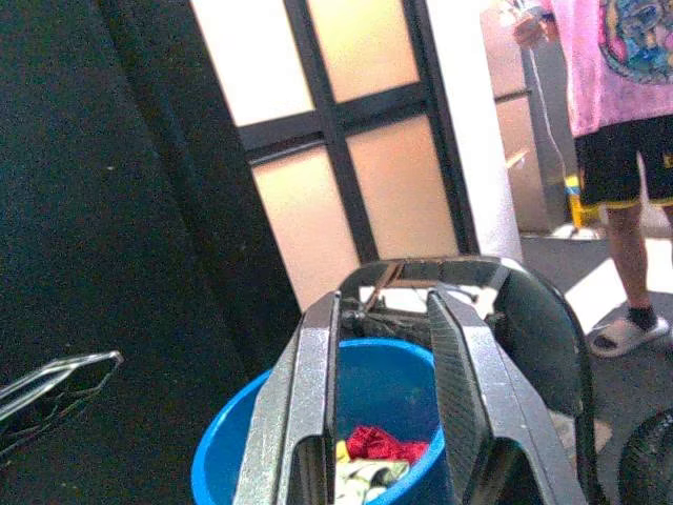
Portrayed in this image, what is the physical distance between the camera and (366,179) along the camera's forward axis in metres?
1.090

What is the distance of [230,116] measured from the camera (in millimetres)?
657

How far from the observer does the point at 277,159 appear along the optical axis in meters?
0.980

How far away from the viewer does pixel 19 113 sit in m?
0.521

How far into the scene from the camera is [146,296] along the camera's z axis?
599mm

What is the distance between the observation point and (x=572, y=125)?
1.143 metres

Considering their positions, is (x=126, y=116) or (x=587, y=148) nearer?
(x=126, y=116)

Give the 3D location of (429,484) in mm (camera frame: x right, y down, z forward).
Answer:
(78, 204, 359)

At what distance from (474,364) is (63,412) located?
204 millimetres

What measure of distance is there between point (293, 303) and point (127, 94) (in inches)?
15.92

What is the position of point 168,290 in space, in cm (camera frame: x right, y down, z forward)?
(-24.8, 6.6, 61.6)

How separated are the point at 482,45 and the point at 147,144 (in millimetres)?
1014

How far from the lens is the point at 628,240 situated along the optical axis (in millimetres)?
1208

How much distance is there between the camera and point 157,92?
23.44 inches

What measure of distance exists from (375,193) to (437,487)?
2.671 ft

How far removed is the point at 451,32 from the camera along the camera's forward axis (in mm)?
1154

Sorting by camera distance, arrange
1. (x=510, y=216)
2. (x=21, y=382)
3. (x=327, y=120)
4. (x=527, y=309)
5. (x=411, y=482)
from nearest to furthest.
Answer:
(x=21, y=382) → (x=411, y=482) → (x=527, y=309) → (x=327, y=120) → (x=510, y=216)

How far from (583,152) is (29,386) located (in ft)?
4.213

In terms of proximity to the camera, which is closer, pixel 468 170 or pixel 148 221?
pixel 148 221

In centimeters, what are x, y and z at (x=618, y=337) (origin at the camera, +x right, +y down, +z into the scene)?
(84.8, 27.7, 127.4)

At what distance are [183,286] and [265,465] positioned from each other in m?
0.606

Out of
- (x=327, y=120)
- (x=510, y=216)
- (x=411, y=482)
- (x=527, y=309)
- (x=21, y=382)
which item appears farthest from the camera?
(x=510, y=216)

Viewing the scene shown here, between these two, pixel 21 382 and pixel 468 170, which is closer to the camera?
pixel 21 382
